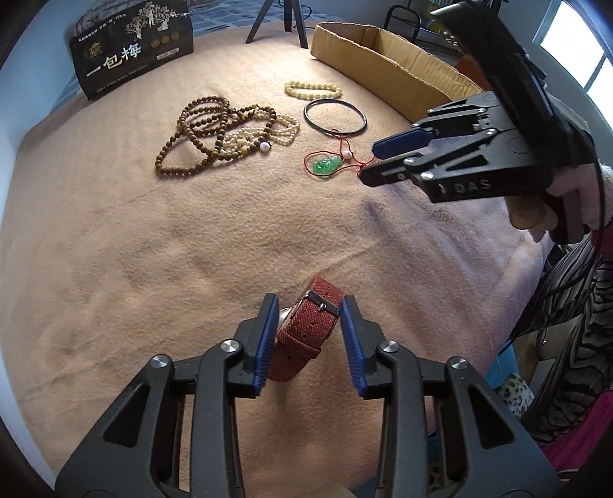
What's the z-distance of the tan blanket located at [161, 238] from the camera? Roughly is fine.
159 millimeters
I'm checking: point [368, 216] further than 80 millimeters from the camera? (yes/no)
yes
At which pixel can you see the red watch strap, and how far away, in millimetres?
[306, 326], 100 millimeters
